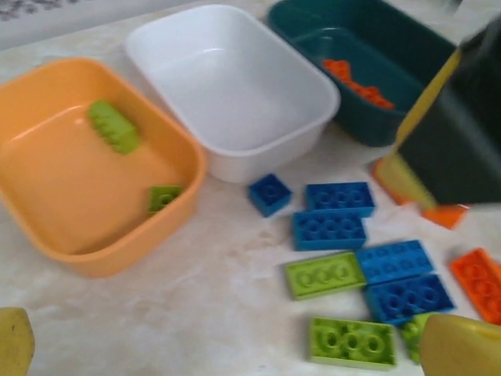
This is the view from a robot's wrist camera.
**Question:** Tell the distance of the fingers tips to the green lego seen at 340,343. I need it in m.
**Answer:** roughly 0.245 metres

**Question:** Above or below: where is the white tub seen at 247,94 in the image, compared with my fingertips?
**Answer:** In the image, the white tub seen at 247,94 is above the fingertips.

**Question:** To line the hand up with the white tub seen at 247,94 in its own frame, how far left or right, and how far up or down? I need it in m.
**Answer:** To center the white tub seen at 247,94 on the tool axis, the gripper moves 0.025 metres to the right and 0.039 metres down.

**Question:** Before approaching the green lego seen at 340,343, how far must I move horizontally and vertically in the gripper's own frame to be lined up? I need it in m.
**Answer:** The alignment correction needed for the green lego seen at 340,343 in the tool frame is 0.089 metres to the right and 0.171 metres down.

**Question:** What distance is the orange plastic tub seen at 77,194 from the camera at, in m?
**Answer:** Maybe 0.402 metres.

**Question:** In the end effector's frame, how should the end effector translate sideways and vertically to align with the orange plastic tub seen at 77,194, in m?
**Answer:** Shift 0.154 metres to the left and 0.110 metres down.

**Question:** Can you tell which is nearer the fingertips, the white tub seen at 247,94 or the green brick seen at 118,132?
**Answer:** Should be the green brick.

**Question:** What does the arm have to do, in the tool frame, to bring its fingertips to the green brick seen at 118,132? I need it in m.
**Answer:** The TCP reaches the green brick seen at 118,132 after a tool-frame translation of 0.114 metres to the left, 0.056 metres down and 0.325 metres forward.

